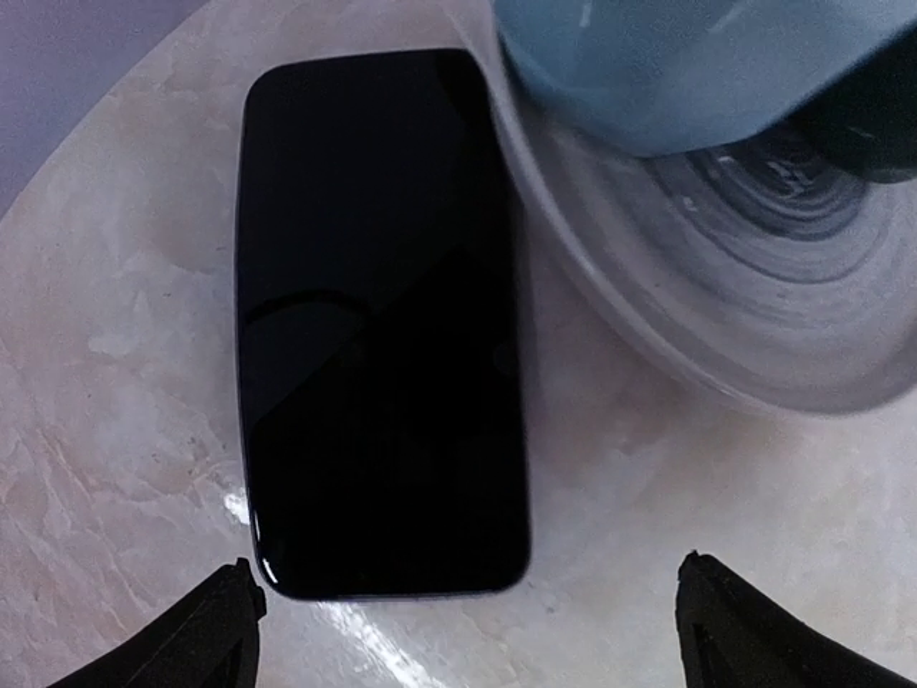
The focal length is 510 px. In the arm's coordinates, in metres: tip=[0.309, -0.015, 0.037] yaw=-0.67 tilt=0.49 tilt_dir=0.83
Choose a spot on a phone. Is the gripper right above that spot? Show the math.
Phone: at (380, 397)
Spot straight below the gripper: (462, 555)
Offset right in the picture ≈ -0.018 m
Offset up in the picture ≈ 0.039 m
Picture right, in the arm's axes = (cos(yaw), sin(yaw)) = (cos(-0.67), sin(-0.67)) = (0.784, -0.621)
Picture up, in the arm's axes = (-sin(yaw), cos(yaw)) = (0.621, 0.784)
Move = offset right × picture right + offset up × picture up = -0.018 × (0.784, -0.621) + 0.039 × (0.621, 0.784) = (0.010, 0.042) m
Goal = tip + move = (0.309, -0.015) + (0.010, 0.042) = (0.319, 0.027) m
Length of the move = √(0.010² + 0.042²) = 0.043 m
Lined up (within 0.02 m)? 0.043 ≥ 0.02, so no
